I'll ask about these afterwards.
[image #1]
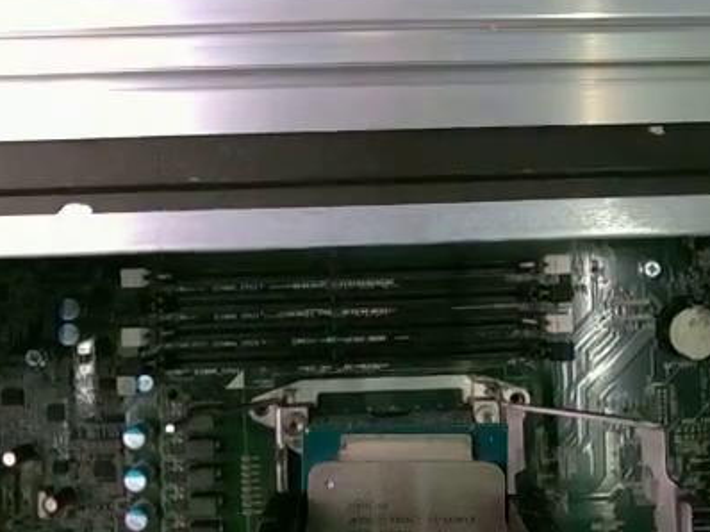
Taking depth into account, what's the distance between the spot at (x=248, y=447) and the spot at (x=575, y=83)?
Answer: Somewhere around 7.6 inches.
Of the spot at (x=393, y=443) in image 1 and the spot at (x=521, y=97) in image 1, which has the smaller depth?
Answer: The spot at (x=393, y=443) in image 1 is the nearer one.
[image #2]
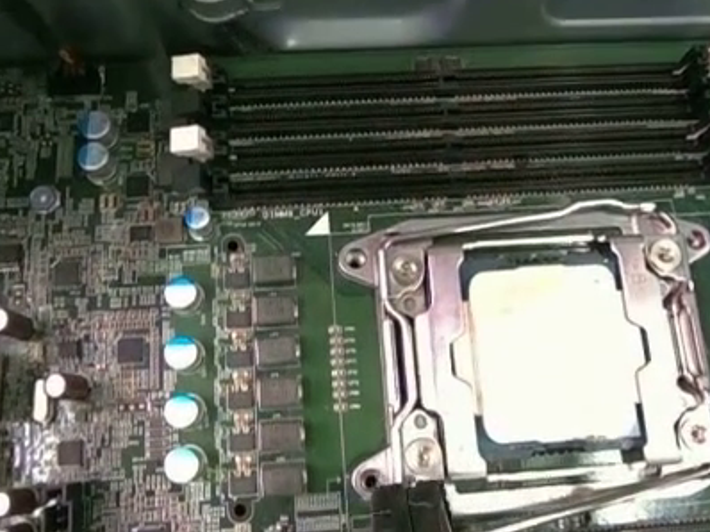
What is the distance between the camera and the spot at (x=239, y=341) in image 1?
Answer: I'd estimate 10.3 inches.
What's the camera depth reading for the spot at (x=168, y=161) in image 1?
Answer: Roughly 4.4 inches.
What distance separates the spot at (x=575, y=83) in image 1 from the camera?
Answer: I'd estimate 11.3 inches.
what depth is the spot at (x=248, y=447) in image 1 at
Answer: Estimated at 10.3 inches.
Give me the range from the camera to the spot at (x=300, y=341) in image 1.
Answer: 10.3 inches, roughly.
